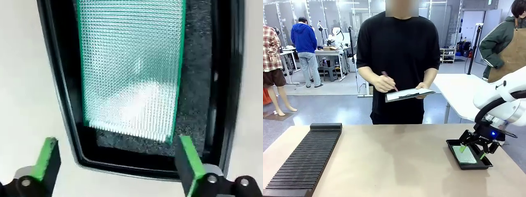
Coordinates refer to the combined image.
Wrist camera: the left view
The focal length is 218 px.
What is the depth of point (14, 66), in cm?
21.9
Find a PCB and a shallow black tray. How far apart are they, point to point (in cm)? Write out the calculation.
PCB: pixel (131, 59), depth ≈ 16.1 cm
Shallow black tray: pixel (52, 48), depth ≈ 16.2 cm
Offset across the image ≈ 6.1 cm
Depth offset = 16.2 − 16.1 = 0.1 cm
Distance = √(offset across the image² + depth offset²) = √(6.1² + 0.1²) = 6.1 cm
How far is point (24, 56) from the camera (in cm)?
20.9
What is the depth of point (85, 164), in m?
0.199
